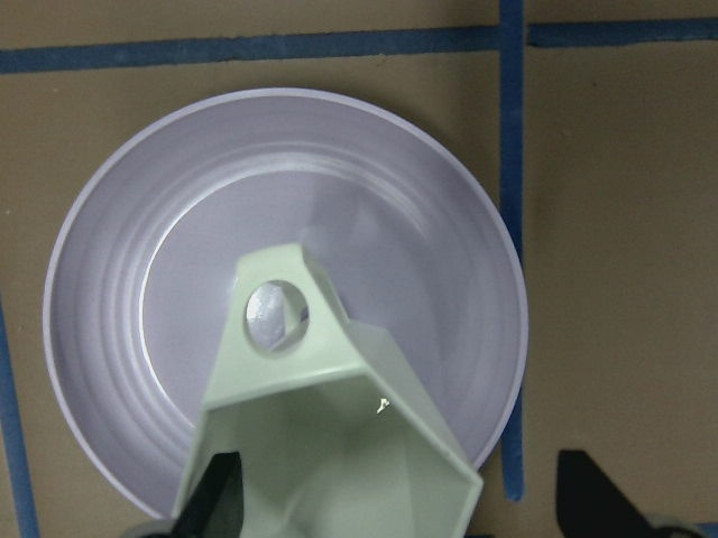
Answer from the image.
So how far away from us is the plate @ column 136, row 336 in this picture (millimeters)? The depth is 231 mm.
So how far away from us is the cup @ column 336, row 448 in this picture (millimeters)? The depth is 223 mm.
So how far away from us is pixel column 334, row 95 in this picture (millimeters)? The depth is 203 mm.
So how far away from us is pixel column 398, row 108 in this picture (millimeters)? The depth is 223 mm.
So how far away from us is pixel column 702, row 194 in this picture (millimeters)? The depth is 230 mm.
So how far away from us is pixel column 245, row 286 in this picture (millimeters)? The depth is 148 mm.
